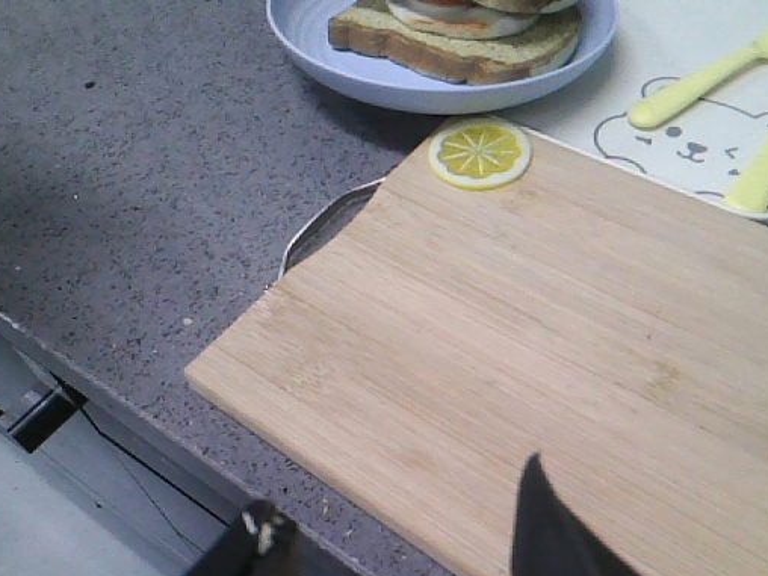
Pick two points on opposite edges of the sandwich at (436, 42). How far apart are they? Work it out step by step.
Real span: about 15.4 cm
Endpoints: (330, 42), (576, 42)
Apparent span = 576 - 330 = 246 px
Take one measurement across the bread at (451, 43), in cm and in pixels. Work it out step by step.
Real span: about 15.4 cm
Endpoints: (328, 38), (574, 48)
Apparent span = sqrt((574 - 328)^2 + (48 - 38)^2) = 246 px
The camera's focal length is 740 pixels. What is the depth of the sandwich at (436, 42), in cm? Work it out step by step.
Distance from the camera = focal length * real span / apparent span = 740 * 15.4 / 246 = 46.3 cm
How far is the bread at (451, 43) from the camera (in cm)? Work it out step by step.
Distance from the camera = focal length * real span / apparent span = 740 * 15.4 / 246 = 46.3 cm
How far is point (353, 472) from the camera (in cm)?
32.0
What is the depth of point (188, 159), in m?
0.46
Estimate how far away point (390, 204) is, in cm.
40.9
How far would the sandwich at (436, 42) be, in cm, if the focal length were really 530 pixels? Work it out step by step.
Distance from the camera = focal length * real span / apparent span = 530 * 15.4 / 246 = 33.2 cm
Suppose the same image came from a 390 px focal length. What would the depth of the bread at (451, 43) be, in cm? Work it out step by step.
Distance from the camera = focal length * real span / apparent span = 390 * 15.4 / 246 = 24.4 cm
